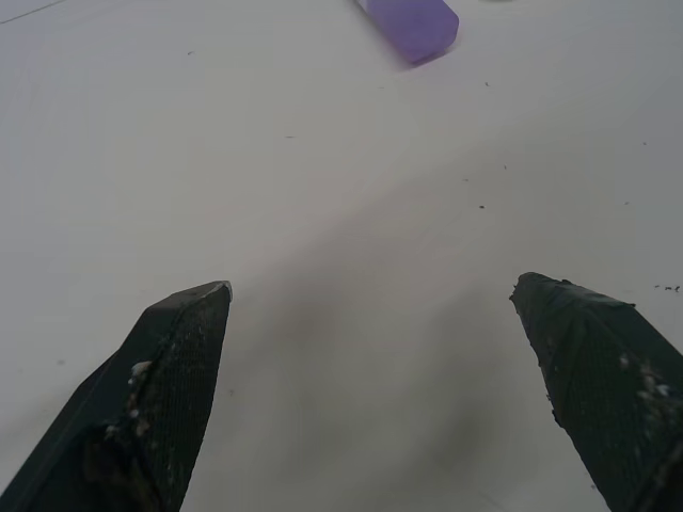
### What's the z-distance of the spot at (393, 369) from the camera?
approx. 12.8 centimetres

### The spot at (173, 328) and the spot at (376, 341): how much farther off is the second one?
approx. 6.2 centimetres

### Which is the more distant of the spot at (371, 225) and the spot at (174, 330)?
the spot at (371, 225)

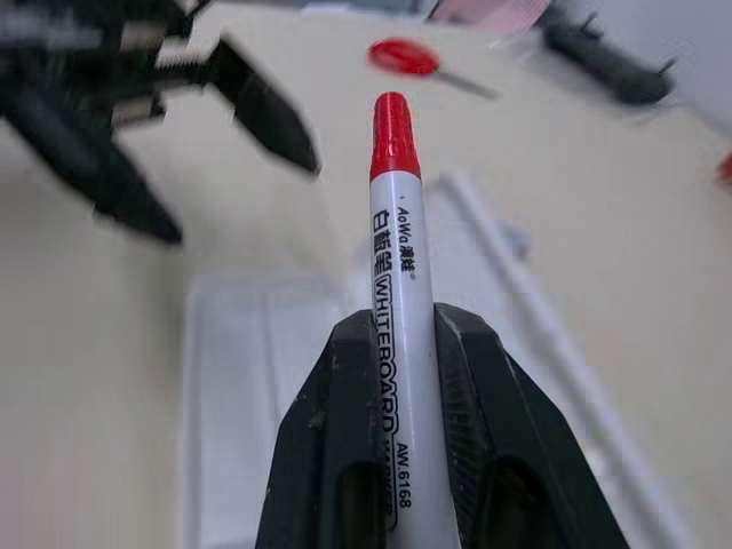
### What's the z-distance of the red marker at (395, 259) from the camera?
approx. 10.0 centimetres

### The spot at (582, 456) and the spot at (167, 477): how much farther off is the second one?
approx. 14.2 centimetres

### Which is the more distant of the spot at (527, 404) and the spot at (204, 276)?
the spot at (204, 276)

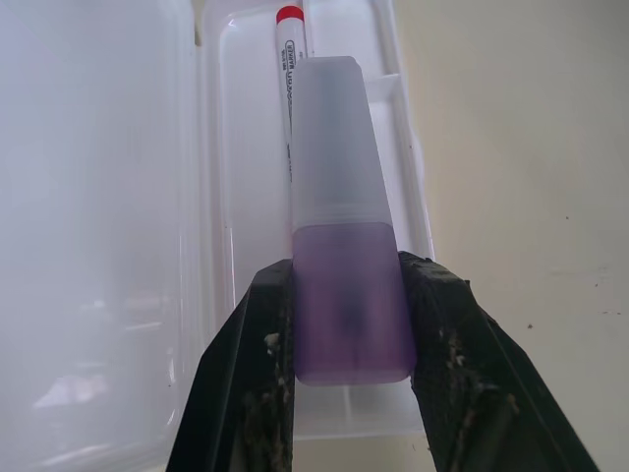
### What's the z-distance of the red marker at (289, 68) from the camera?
approx. 16.0 centimetres

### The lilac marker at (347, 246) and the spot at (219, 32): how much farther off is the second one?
approx. 8.8 centimetres

